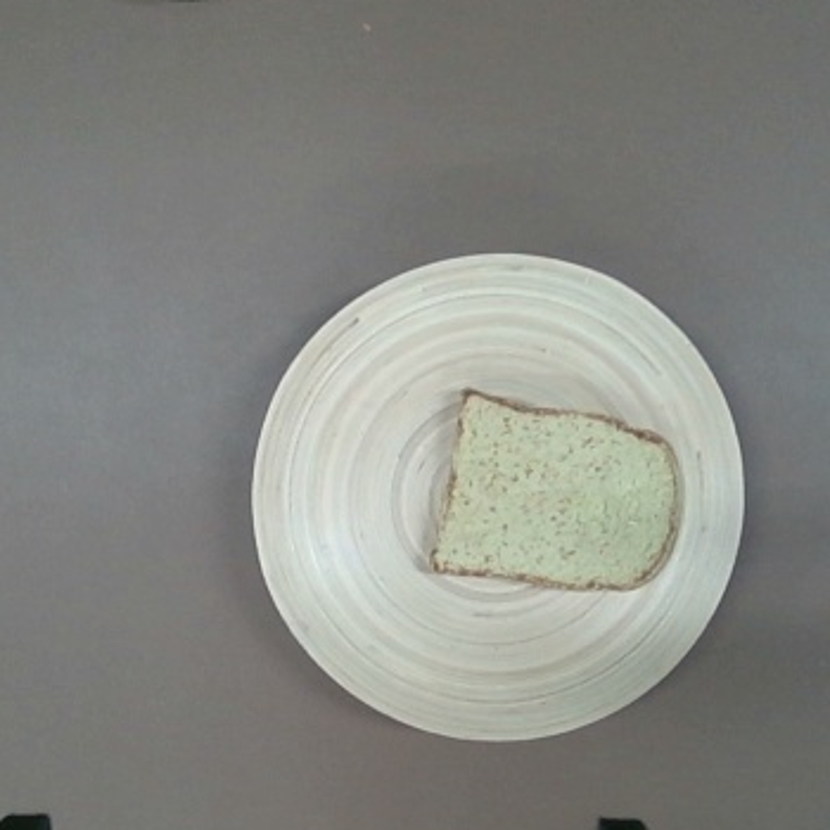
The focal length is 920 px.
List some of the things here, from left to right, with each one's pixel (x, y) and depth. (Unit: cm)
1. white round plate: [352, 465]; 58.8 cm
2. bread slice: [560, 499]; 57.0 cm

